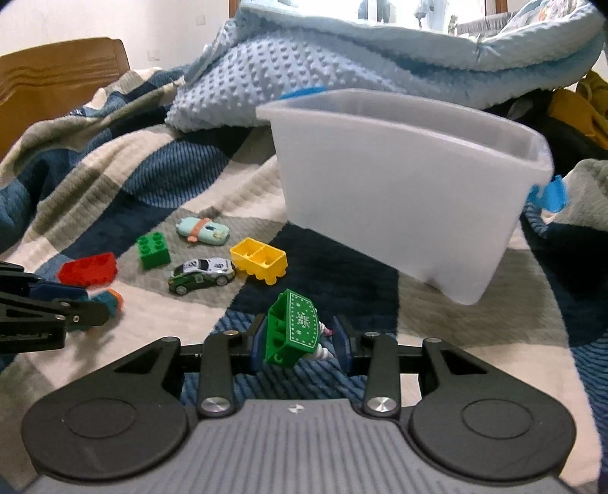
Looking through the camera, point (178, 307) is about 227 mm away.
In this photo, of point (198, 59) and point (326, 275), the more distant one is point (198, 59).
In camera coordinates, point (465, 240) has a depth of 191 mm.
